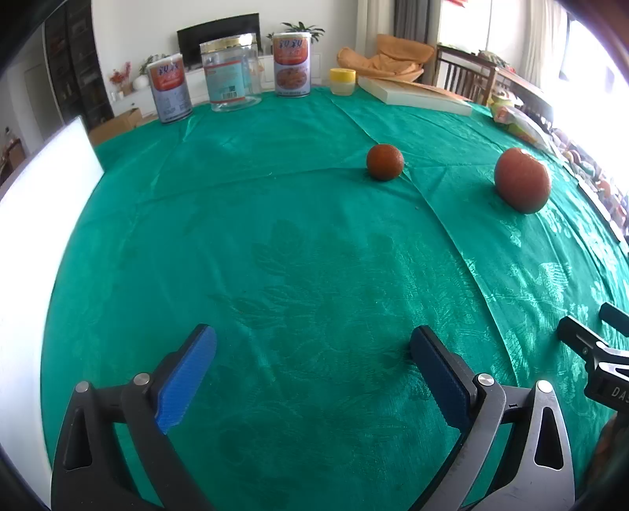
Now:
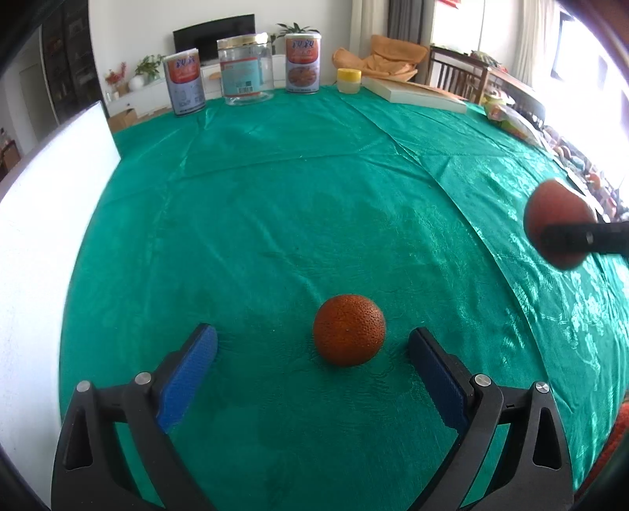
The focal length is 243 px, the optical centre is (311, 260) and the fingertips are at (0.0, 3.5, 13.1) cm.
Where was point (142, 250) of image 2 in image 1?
[105, 282]
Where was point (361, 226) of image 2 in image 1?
[322, 263]
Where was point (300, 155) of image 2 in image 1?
[270, 171]
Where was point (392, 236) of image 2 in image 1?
[358, 277]
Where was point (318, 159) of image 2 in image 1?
[289, 176]
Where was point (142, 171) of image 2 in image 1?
[118, 189]
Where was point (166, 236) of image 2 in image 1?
[126, 268]
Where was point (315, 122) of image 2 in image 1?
[296, 131]
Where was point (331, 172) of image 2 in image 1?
[300, 193]
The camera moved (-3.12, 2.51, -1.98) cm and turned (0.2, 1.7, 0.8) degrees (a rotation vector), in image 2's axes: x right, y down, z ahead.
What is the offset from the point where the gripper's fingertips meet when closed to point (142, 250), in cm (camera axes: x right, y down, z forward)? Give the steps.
In image 1: (105, 282)
Lens distortion: too large to triangulate
Estimated depth ≈ 14.4 cm
Right of the camera ≈ -12.1 cm
Down from the camera ≈ -0.7 cm
Offset = (right, down, depth) - fingertips = (-12.1, -0.7, 14.4) - (0.0, 3.5, 13.1) = (-12.1, -4.2, 1.3) cm
Between the fingers? no
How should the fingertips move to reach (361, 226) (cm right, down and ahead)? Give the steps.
In image 1: (322, 263)
Lens distortion: small
With the camera's turn undone = (322, 263) rotated by (-0.2, -1.7, -0.8) degrees = (315, 264)
Shift in x = 315 - 361 = -46 px
Pixels from centre = 315 - 311 = 4 px
Depth = (focal length · move right - pixels from centre · move ahead) / shift = (243 · (-3.12) - 4 · (-1.98)) / (-46) = (-758.16 - (-7.92)) / (-46) = -750.24 / (-46) = 16.3 cm
Right of the camera = (x - centre x) · depth / focal length = (361 - 311) · 16.3 / 243 = 3.4 cm
Down from the camera = (y - centre y) · depth / focal length = (226 - 260) · 16.3 / 243 = -2.3 cm
Offset = (right, down, depth) - fingertips = (3.4, -2.3, 16.3) - (0.0, 3.5, 13.1) = (3.4, -5.8, 3.2) cm
Between the fingers? no
